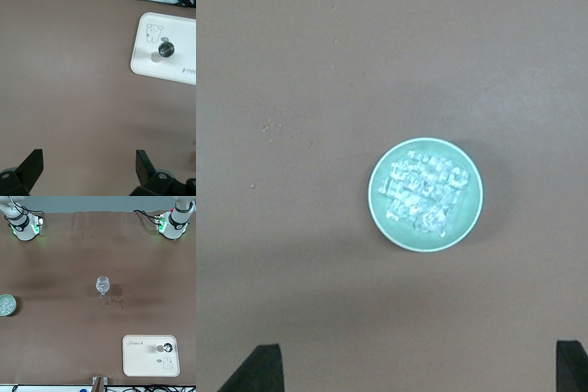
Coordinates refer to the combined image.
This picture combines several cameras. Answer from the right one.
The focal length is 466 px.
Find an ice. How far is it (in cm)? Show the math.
Position in the image: (424, 191)
Edges: (388, 175), (456, 205)
Span in pixels = sqrt((456 - 388)**2 + (205 - 175)**2) = 74 px
Real span ~ 9.1 cm
Distance from the camera = focal length * real span / span in pixels = 466 * 9.1 / 74 = 57.3 cm
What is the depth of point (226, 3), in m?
0.59
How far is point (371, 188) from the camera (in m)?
0.56
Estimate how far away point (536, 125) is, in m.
0.59
